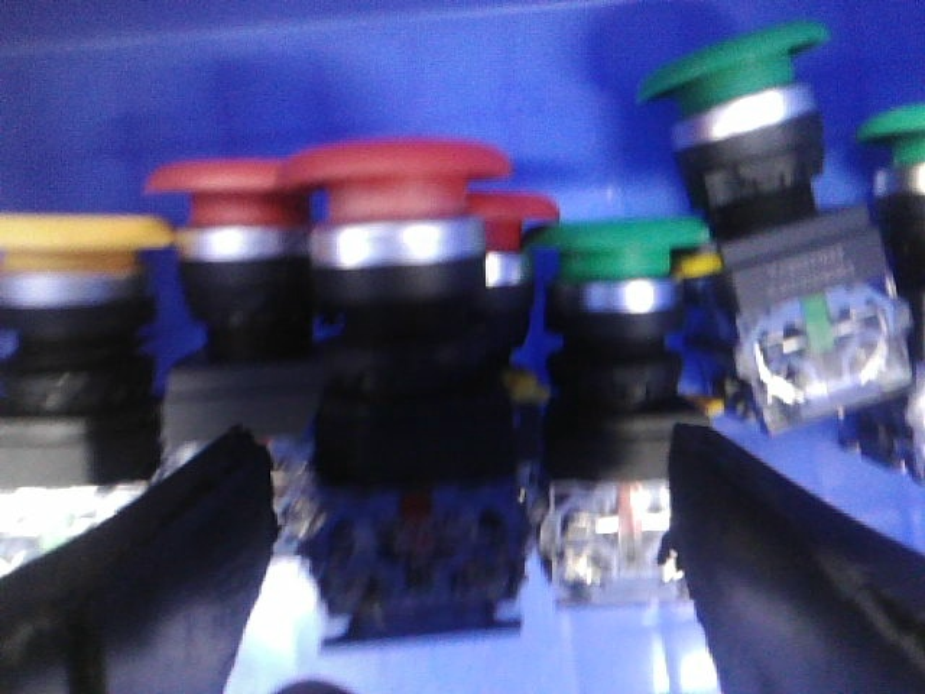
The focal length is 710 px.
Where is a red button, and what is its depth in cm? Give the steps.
Position in the image: (236, 191)
Endpoints: (226, 159), (226, 224)
Size in the image = 224 - 159 = 65 px
Real size ≈ 1.2 cm
Depth = focal length · real size / size in the image = 710 · 1.2 / 65 = 13.1 cm
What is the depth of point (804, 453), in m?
0.174
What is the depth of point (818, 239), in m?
0.136
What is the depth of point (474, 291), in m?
0.115
